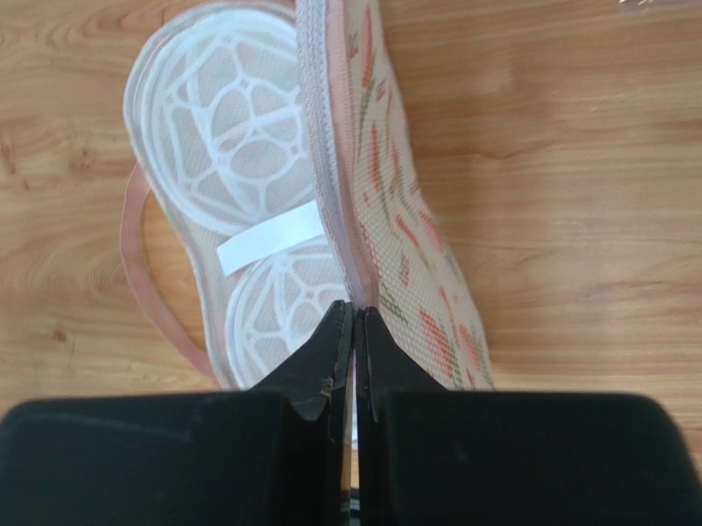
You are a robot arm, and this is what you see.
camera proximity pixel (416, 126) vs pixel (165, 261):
pixel (416, 126)
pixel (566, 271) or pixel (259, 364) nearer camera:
pixel (566, 271)
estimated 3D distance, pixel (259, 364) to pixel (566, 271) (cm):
22
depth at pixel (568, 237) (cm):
29
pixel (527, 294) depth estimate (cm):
30
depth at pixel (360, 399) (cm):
8
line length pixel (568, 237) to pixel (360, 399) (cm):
25
